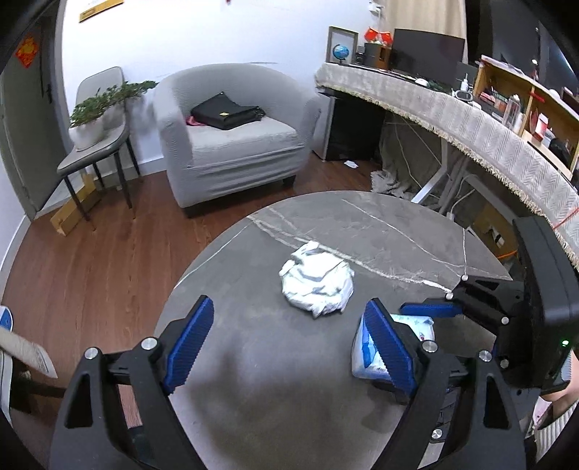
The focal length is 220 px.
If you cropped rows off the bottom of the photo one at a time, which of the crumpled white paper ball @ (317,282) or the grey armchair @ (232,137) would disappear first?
The crumpled white paper ball
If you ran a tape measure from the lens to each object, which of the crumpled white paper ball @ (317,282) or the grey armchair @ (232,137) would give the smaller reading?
The crumpled white paper ball
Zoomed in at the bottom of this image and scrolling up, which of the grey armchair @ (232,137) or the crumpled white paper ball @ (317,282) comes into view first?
The crumpled white paper ball
